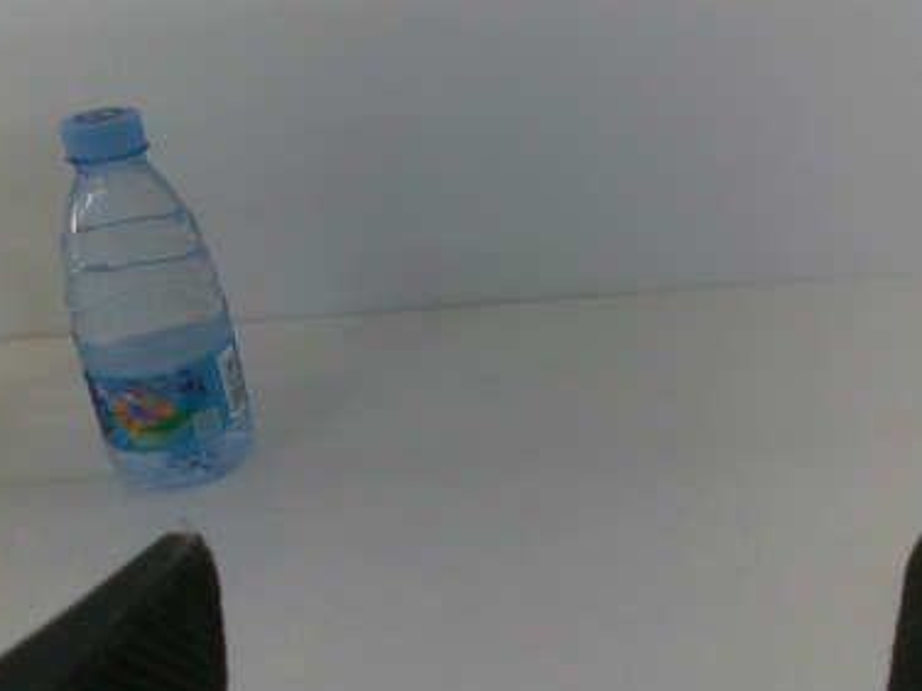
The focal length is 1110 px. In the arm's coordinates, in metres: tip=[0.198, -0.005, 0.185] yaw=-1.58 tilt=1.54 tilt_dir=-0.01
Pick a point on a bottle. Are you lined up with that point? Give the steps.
Bottle: at (143, 292)
Going straight down, the gripper lands: below the picture
Error right in the picture ≈ -0.164 m
Error up in the picture ≈ 0.345 m
Picture right, in the arm's axes = (cos(yaw), sin(yaw)) = (cos(-1.58), sin(-1.58)) = (-0.009, -1.000)
Picture up, in the arm's axes = (-sin(yaw), cos(yaw)) = (1.000, -0.009)
Move = error right × picture right + error up × picture up = -0.164 × (-0.009, -1.000) + 0.345 × (1.000, -0.009) = (0.346, 0.161) m
Goal = tip + move = (0.198, -0.005) + (0.346, 0.161) = (0.544, 0.156) m
Distance to move = √(0.346² + 0.161²) = 0.382 m
Lined up (within 0.02 m)? 0.382 ≥ 0.02, so no
